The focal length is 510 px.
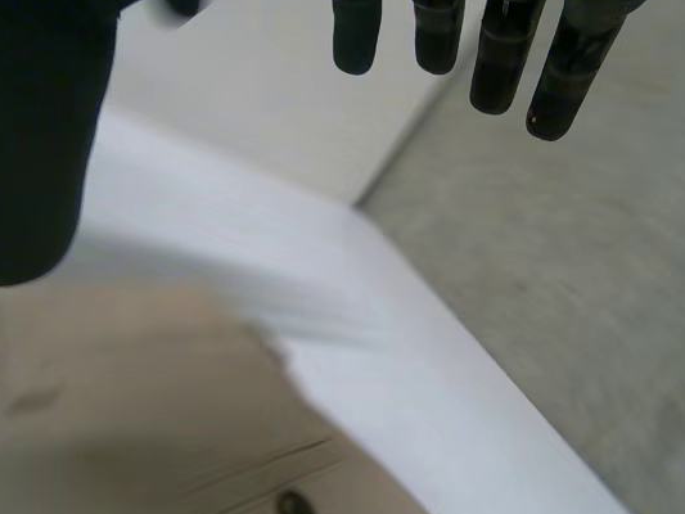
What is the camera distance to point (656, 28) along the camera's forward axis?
2.155ft

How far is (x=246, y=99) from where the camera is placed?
0.747m

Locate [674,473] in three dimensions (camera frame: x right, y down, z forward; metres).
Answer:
(0.355, 0.232, 0.542)

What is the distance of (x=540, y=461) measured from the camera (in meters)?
0.533

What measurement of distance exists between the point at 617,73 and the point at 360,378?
0.553m

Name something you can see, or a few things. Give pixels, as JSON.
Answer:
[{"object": "shorts", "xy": [124, 460]}, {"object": "dark button", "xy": [296, 510]}]

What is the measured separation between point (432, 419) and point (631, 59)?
1.809ft

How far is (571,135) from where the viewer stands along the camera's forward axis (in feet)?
2.329

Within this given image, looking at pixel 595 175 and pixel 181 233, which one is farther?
pixel 595 175

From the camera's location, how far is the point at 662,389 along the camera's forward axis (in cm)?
56.6

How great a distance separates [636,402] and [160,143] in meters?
0.660

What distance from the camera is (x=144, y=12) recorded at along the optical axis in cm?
61.9

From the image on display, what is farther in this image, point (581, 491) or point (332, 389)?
point (581, 491)

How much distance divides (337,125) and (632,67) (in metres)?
0.434

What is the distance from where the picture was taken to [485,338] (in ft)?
2.407

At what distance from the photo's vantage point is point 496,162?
2.582 ft

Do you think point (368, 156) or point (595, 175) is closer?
point (595, 175)

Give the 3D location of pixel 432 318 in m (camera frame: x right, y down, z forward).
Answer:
(0.124, 0.085, 0.705)
